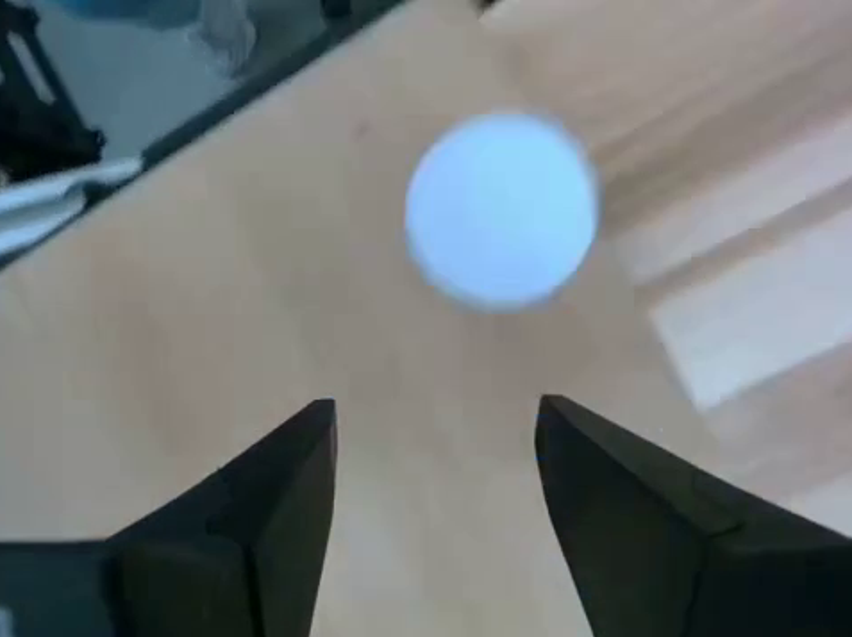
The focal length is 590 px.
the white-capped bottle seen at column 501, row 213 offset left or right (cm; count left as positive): -0.6
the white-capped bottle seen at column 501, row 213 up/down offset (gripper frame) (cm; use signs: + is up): 4.2
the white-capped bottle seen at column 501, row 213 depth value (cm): 8.0
